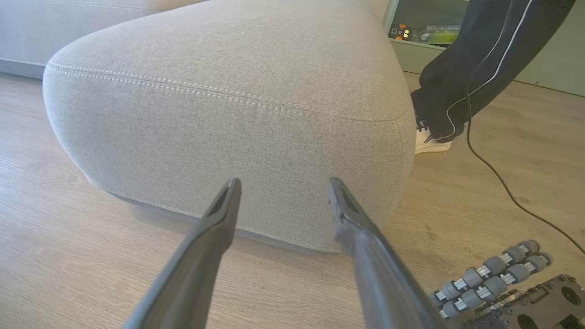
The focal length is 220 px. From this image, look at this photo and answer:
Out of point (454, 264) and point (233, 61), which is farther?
point (454, 264)

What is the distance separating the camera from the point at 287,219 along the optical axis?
32.1cm

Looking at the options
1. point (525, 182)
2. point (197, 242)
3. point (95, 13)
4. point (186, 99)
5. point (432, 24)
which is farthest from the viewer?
point (432, 24)

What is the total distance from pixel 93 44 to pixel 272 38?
0.253 meters

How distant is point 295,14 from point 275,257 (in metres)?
0.476

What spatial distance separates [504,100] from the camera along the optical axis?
1253mm

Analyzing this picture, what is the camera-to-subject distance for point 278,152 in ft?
0.844

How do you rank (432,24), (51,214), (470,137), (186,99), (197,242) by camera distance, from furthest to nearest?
(432,24)
(470,137)
(51,214)
(186,99)
(197,242)

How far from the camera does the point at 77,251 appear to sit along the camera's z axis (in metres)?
0.425

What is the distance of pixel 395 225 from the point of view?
552mm

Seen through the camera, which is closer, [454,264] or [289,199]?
[289,199]

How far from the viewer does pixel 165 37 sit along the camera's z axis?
1.021ft

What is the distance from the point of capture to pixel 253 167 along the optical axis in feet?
0.901

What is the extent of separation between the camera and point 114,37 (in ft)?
1.032

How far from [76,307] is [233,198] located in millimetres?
491

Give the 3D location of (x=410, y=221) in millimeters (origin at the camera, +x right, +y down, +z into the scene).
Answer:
(301, 161, 563)

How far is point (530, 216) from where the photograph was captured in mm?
608

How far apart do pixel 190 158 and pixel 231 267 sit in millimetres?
257

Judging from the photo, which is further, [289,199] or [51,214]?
[51,214]

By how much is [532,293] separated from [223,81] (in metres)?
0.481

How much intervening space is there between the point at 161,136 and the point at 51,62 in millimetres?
207

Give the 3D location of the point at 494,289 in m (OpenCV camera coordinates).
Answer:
(0.258, 0.166, 0.268)

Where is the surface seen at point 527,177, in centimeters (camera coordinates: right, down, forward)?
(82.0, 7.0, 73.8)
